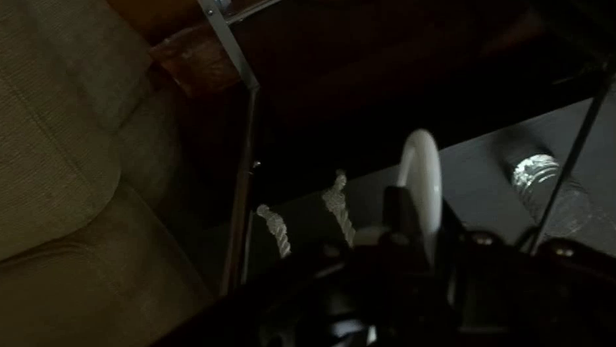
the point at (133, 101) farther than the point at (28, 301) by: 15.4 cm
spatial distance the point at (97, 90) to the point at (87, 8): 14.6 cm
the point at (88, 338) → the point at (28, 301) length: 9.2 cm
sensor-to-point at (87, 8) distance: 74.5 cm
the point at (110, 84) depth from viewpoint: 73.1 cm
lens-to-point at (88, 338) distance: 66.5 cm
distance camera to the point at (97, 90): 69.7 cm
